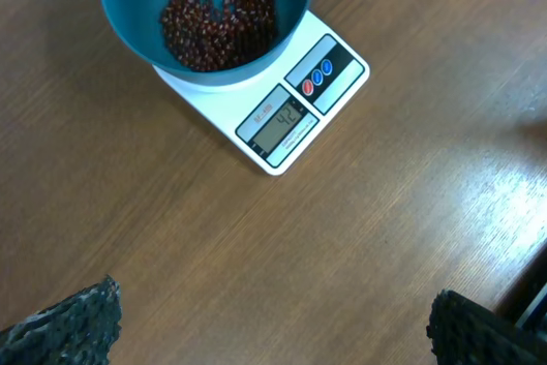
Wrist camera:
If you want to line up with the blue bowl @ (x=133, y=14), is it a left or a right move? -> left
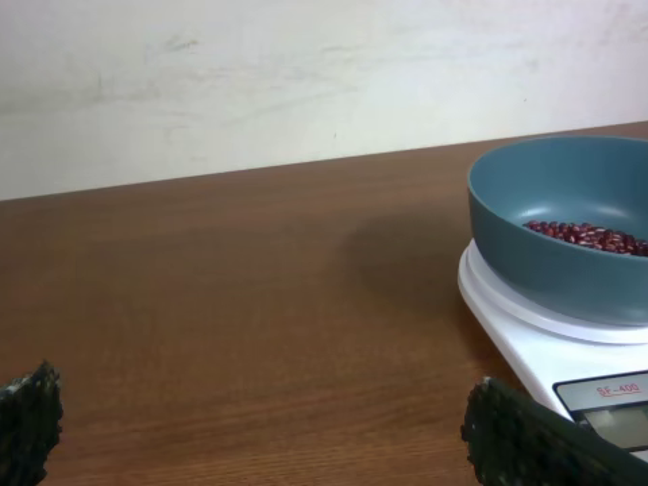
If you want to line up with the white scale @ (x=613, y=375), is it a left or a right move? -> right
